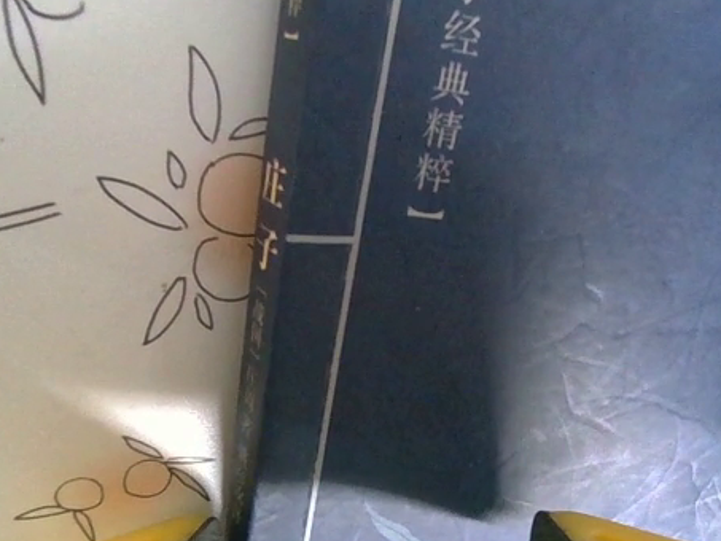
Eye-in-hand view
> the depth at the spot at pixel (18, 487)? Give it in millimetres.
80 mm
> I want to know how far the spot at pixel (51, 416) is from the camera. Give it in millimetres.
79 mm
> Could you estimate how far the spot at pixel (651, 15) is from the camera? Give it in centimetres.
7.4 cm
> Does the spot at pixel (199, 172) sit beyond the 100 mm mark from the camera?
No
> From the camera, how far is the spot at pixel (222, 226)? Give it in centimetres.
8.0 cm
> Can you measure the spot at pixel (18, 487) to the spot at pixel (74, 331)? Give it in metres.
0.024 m
